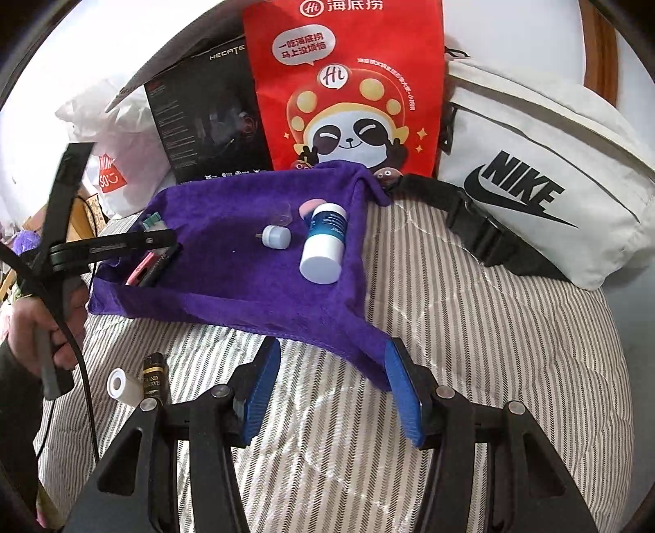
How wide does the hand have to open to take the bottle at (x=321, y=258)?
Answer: 3.3cm
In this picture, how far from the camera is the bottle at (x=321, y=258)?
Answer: 19.6cm
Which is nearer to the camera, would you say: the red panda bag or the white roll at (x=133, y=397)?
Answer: the white roll
